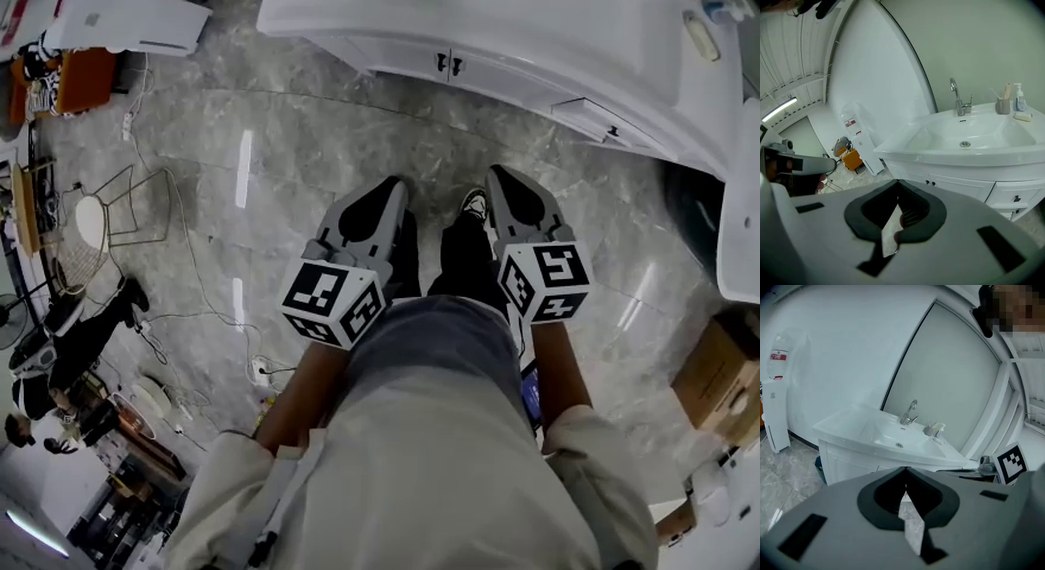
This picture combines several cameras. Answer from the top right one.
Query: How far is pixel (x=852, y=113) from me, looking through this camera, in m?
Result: 1.292 metres.
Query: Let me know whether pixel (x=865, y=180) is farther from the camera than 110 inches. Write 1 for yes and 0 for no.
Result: 0
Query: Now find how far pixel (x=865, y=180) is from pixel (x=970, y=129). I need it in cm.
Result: 181.2 centimetres.
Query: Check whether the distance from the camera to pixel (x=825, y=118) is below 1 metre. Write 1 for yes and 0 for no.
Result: 0
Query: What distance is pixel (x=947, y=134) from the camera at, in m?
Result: 0.564 metres.
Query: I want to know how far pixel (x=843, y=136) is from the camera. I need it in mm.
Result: 3076 millimetres.
